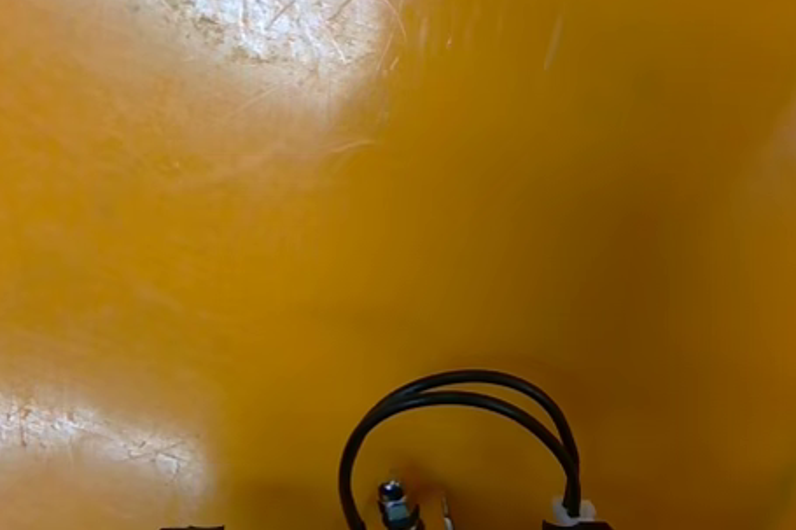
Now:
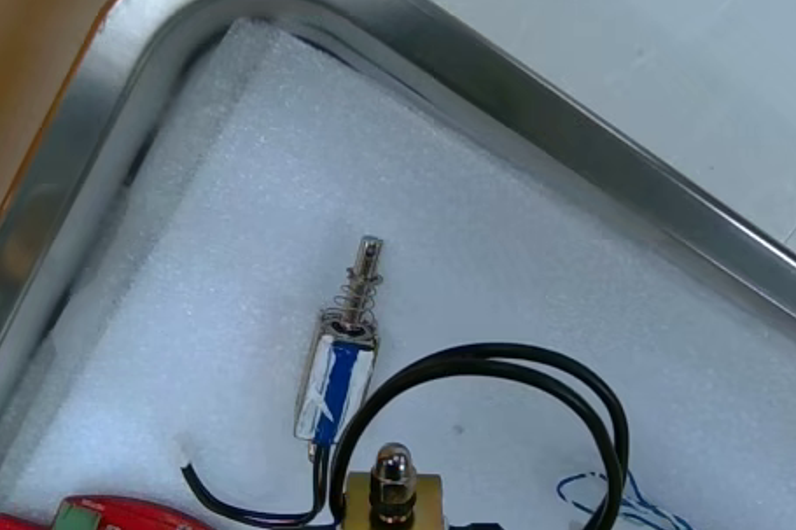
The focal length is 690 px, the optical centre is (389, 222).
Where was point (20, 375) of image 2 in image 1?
out of view
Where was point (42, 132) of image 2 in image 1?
out of view
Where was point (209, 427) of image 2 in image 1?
out of view
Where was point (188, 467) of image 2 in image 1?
out of view
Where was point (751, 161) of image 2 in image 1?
out of view
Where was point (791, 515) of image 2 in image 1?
out of view
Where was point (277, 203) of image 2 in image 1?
out of view
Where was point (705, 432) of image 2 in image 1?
out of view
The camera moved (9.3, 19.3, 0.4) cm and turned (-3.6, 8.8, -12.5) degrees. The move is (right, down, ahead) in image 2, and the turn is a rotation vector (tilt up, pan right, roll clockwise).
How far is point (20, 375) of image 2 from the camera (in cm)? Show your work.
Same point in image 1: out of view, so can't triangulate
Depth ~ 16.6 cm
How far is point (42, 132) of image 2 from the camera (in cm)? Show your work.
Same point in image 1: out of view, so can't triangulate
Depth ~ 13.4 cm
